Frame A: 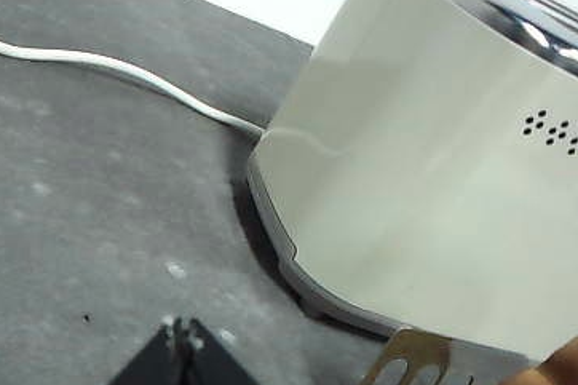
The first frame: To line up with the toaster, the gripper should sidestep right.
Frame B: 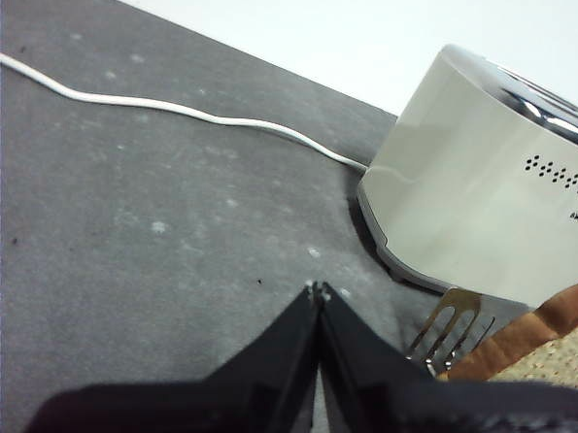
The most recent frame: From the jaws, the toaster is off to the right as seen in the photo.
